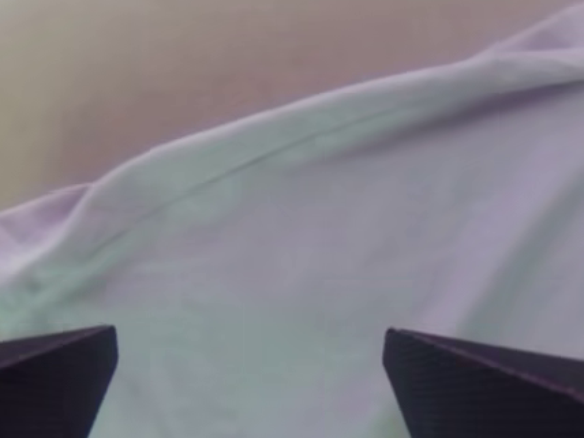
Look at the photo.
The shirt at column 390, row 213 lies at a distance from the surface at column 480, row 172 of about 5.4 centimetres.
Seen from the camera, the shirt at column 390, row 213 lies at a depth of 22.0 centimetres.
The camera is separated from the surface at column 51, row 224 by 20.7 centimetres.
